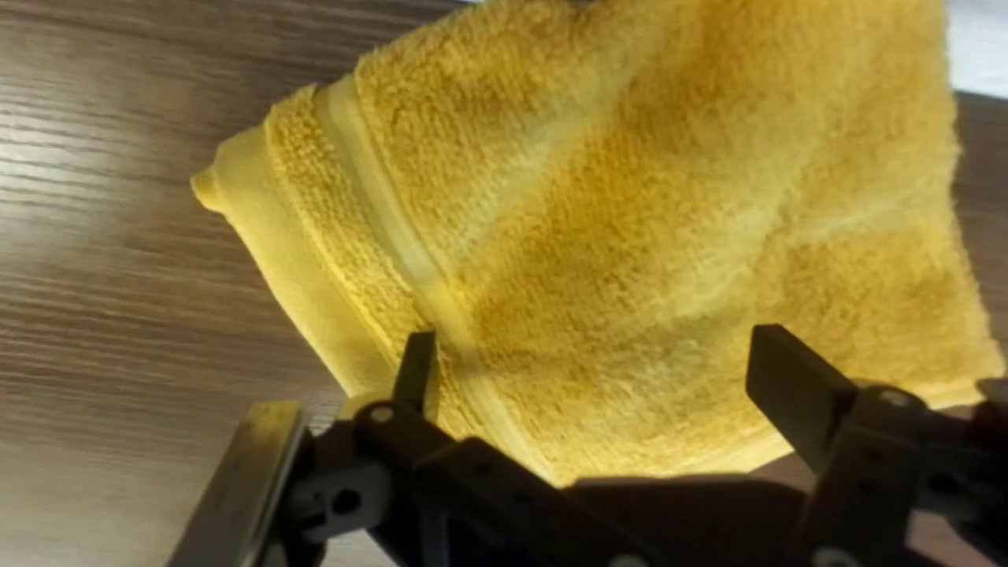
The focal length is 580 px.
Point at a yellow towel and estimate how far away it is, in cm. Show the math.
Position in the image: (593, 182)
Opposite edges: (256, 260), (952, 211)
Apparent size = sqrt((952 - 256)**2 + (260 - 211)**2) = 698 px
True size ~ 17.6 cm
Depth = focal length * true size / apparent size = 580 * 17.6 / 698 = 14.6 cm
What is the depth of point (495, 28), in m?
0.126
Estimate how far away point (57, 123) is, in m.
0.148
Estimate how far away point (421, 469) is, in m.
0.093
